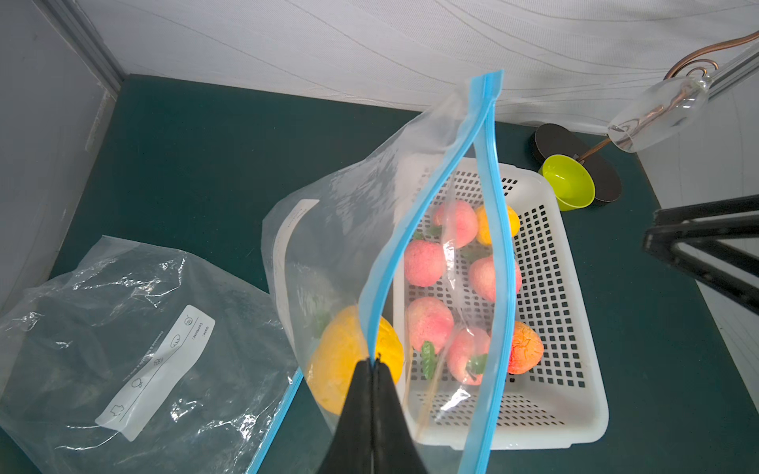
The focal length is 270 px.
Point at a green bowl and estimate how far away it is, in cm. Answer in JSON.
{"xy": [569, 183], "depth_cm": 55.4}
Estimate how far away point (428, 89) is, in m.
0.559
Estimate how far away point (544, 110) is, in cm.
63.0
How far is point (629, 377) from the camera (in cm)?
44.6
